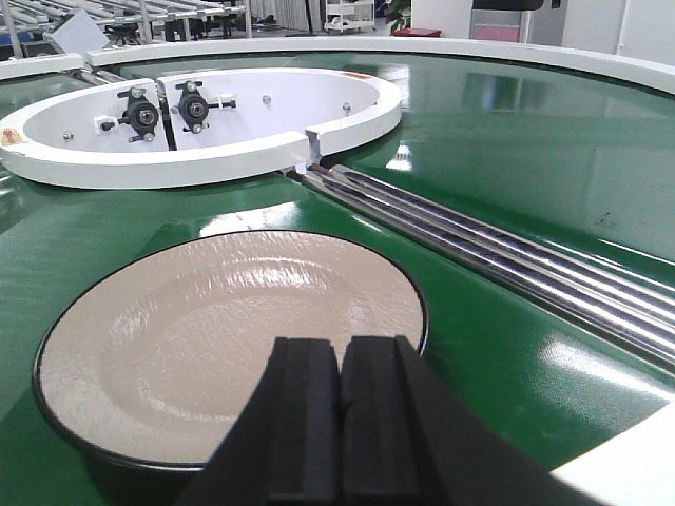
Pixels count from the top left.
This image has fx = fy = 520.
Please tell me the depth of the spot at <531, 373> as seen from the camera. -> 32.5cm
Please tell me the depth of the spot at <90, 40> as seen from the camera. -> 174.6cm
Please tell me the depth of the spot at <580, 395> as seen from the camera. -> 30.7cm
Please tell me the depth of the spot at <88, 332> as seen from the camera. -> 30.9cm
Please tell me the depth of the spot at <534, 331> as seen from the camera. -> 36.1cm
Please tell me the depth of the spot at <171, 124> as seen from the camera. -> 106.3cm
How far does the camera sit from the spot at <468, 200>? -> 56.2cm
